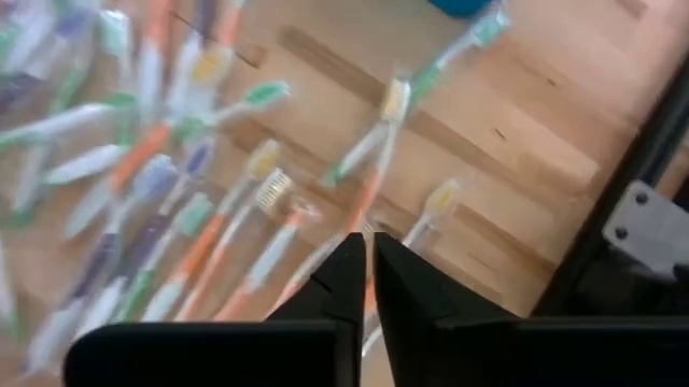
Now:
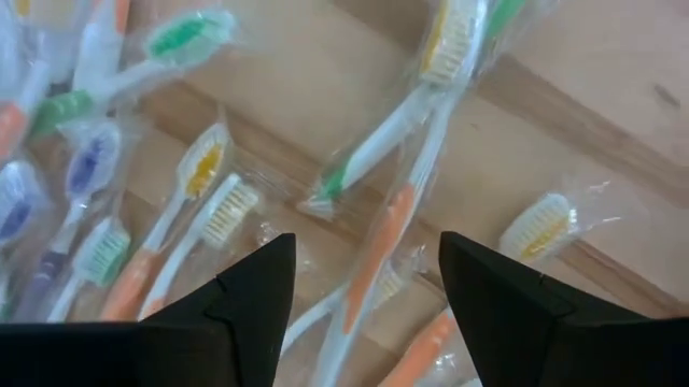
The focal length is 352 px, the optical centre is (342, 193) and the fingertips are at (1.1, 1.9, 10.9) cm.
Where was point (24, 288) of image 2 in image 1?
[137, 238]
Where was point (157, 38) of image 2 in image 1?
[250, 93]
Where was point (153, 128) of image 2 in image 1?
[230, 142]
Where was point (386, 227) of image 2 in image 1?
[363, 199]
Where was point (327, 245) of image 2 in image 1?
[329, 210]
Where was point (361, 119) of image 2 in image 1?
[348, 140]
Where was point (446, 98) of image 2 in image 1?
[392, 129]
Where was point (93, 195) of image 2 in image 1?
[194, 178]
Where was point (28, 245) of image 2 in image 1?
[148, 209]
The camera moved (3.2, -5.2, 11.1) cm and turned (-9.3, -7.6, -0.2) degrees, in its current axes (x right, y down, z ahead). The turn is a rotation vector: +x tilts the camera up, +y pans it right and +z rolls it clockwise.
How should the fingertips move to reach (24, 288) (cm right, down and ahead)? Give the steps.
Match in image 1: (137, 238)
Lens distortion: small
Without the rotation = (137, 238) rotated by (9.3, 7.6, 0.2) degrees = (197, 179)
Shift in x = 197 - 24 = 173 px
Pixels from centre = 197 - 342 = -145 px
Depth = (focal length · move right - pixels from centre · move ahead) / shift = (352 · 3.2 - (-145) · 11.1) / 173 = (1126.4 - (-1609.5)) / 173 = 2735.9 / 173 = 15.8 cm
Right of the camera ≈ -14.5 cm
Down from the camera ≈ 4.3 cm
From the fingertips = (right, down, depth) - fingertips = (-14.5, 4.3, 15.8) - (1.1, 1.9, 10.9) = (-15.6, 2.4, 4.9) cm
If I closed now, would that point be between the fingertips? no
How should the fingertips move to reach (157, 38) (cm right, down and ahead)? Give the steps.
Match in image 1: (250, 93)
Lens distortion: small
Without the rotation = (250, 93) rotated by (9.3, 7.6, 0.2) degrees = (295, 31)
Shift in x = 295 - 157 = 138 px
Pixels from centre = 295 - 342 = -47 px
Depth = (focal length · move right - pixels from centre · move ahead) / shift = (352 · 3.2 - (-47) · 11.1) / 138 = (1126.4 - (-521.7)) / 138 = 1648.1 / 138 = 11.9 cm
Right of the camera = (x - centre x) · depth / focal length = (157 - 342) · 11.9 / 352 = -6.3 cm
Down from the camera = (y - centre y) · depth / focal length = (38 - 193) · 11.9 / 352 = -5.2 cm
From the fingertips = (right, down, depth) - fingertips = (-6.3, -5.2, 11.9) - (1.1, 1.9, 10.9) = (-7.4, -7.1, 1.0) cm
If I closed now, would that point be between the fingertips? no
